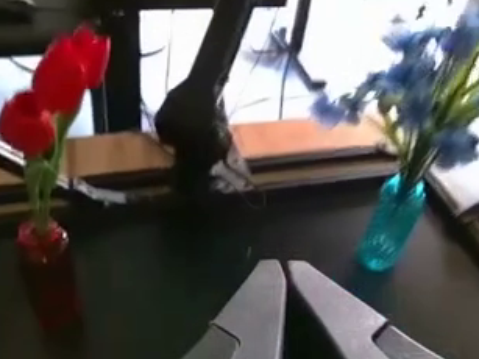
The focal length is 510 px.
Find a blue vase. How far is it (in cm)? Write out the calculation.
Pixel: (400, 205)
Endpoints: (373, 217), (411, 231)
Apparent size = √((411 − 373)² + (231 − 217)²) = 40 px
Physical size ≈ 4.9 cm
Distance from the camera = focal length × physical size / apparent size = 510 × 4.9 / 40 = 62.5 cm
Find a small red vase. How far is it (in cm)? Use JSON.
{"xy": [46, 267], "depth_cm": 49.9}
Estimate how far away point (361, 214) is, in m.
0.752
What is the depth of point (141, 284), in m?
0.617
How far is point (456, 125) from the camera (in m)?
0.455
